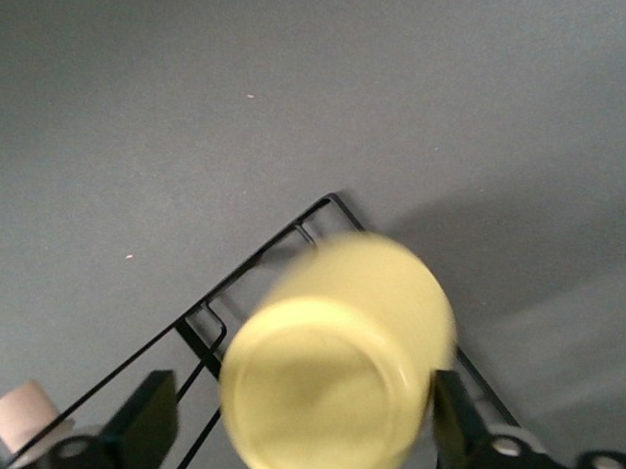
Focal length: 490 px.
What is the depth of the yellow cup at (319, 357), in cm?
13.7
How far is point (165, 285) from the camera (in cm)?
31.4
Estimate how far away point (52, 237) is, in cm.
32.4
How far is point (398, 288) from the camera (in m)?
0.164
